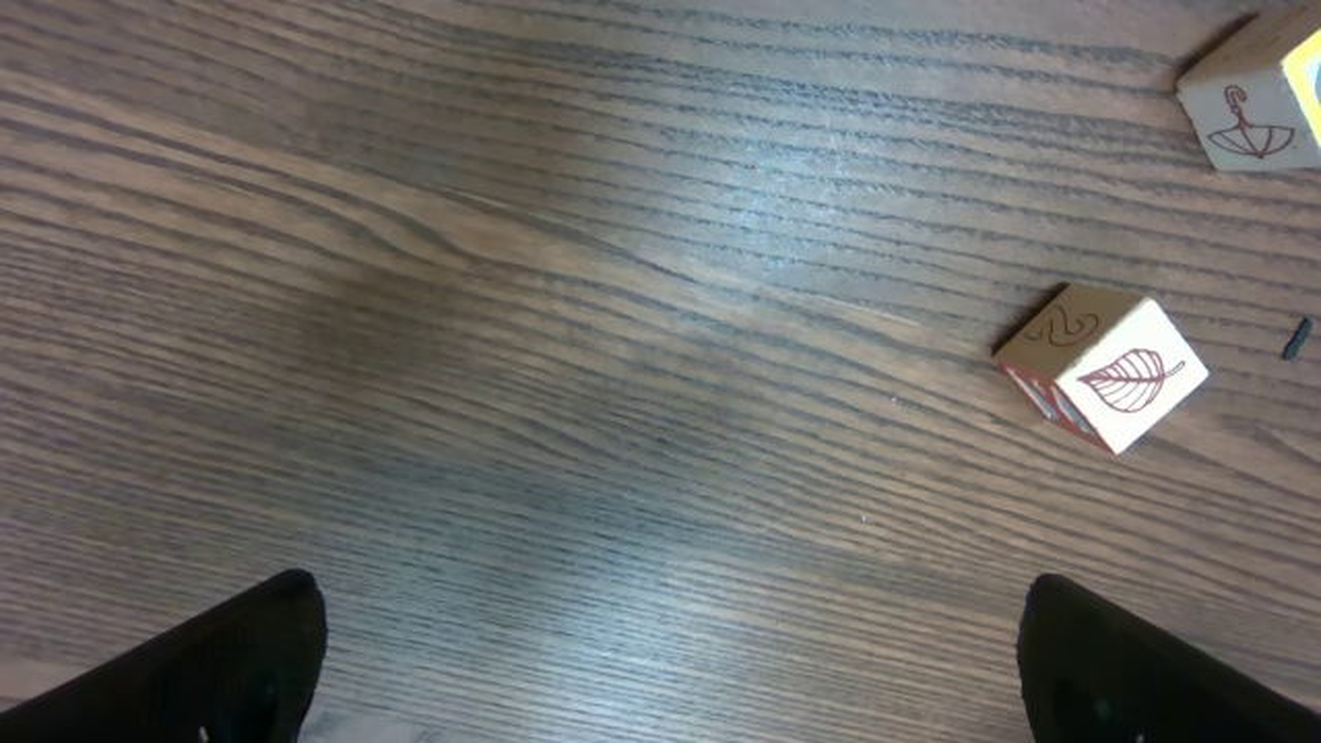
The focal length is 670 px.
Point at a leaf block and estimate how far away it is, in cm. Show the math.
Position in the image: (1115, 376)
Endpoints: (1051, 304), (1157, 422)
Span in pixels = sqrt((1157 - 1051)^2 + (422 - 304)^2) = 159 px
Physical span ≈ 4.0 cm
Depth = focal length * physical span / span in pixels = 670 * 4.0 / 159 = 16.9 cm
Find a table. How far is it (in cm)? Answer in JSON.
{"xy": [519, 310], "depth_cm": 18.1}
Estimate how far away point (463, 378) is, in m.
0.184
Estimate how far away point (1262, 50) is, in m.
0.160
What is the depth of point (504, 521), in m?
0.195
